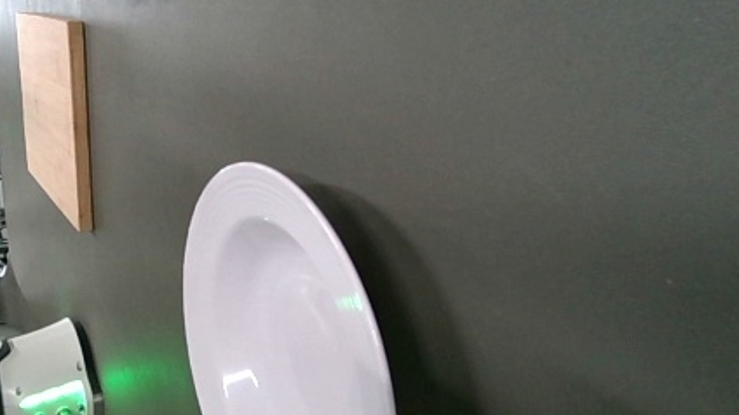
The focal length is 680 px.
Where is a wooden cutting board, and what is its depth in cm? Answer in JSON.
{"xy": [53, 40], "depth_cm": 77.7}
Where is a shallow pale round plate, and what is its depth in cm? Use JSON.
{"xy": [291, 380], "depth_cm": 38.3}
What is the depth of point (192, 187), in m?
0.501
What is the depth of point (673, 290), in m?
0.193
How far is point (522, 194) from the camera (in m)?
0.237
